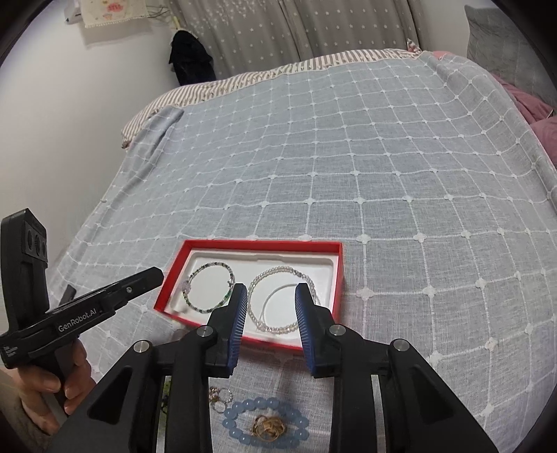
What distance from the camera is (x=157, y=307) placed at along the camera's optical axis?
192 mm

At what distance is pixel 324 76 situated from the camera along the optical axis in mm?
550

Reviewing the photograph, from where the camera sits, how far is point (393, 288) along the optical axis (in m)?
0.19

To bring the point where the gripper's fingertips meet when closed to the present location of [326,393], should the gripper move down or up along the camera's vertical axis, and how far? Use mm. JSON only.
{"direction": "down", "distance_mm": 98}

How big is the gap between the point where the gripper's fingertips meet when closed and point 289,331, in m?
0.05

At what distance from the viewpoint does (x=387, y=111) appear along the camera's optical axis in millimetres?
416

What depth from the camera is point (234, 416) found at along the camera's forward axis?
14.4 centimetres

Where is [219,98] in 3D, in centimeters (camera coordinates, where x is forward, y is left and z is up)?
(73.7, 21.9, 56.4)

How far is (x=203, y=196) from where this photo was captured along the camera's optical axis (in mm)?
408

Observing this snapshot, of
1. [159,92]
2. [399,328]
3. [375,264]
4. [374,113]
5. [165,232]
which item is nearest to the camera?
[399,328]

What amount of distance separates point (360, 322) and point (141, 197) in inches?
24.63

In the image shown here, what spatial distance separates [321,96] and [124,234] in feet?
2.17

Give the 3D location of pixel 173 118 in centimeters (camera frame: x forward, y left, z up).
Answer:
(75.5, 42.9, 50.4)

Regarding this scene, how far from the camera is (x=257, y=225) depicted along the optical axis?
0.994ft

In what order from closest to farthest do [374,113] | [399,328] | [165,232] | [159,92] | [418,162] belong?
[399,328]
[418,162]
[165,232]
[374,113]
[159,92]

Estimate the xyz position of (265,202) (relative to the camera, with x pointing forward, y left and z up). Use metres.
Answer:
(0.335, 0.012, 0.051)

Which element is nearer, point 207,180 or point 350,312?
point 350,312

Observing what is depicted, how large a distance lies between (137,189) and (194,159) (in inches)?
9.02

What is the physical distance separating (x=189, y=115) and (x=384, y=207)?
0.85 m

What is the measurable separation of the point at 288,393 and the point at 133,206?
606mm

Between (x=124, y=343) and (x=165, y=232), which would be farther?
(x=165, y=232)

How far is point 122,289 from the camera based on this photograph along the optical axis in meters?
0.15

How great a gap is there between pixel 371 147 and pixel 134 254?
517 millimetres

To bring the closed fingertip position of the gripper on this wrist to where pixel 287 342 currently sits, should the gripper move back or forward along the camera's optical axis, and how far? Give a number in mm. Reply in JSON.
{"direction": "forward", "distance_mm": 23}

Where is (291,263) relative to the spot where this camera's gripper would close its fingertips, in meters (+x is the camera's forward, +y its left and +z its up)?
(0.068, -0.017, 0.010)

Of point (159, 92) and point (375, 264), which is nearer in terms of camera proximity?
point (375, 264)

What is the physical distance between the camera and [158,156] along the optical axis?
696mm
